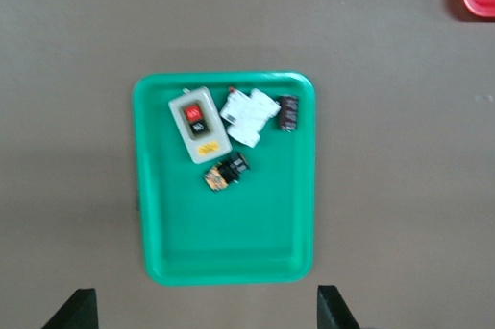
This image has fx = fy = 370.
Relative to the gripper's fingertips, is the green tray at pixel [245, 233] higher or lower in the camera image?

higher

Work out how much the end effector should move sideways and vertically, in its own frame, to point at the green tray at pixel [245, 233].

right 3.0 cm, down 10.7 cm

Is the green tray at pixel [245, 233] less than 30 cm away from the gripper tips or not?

no

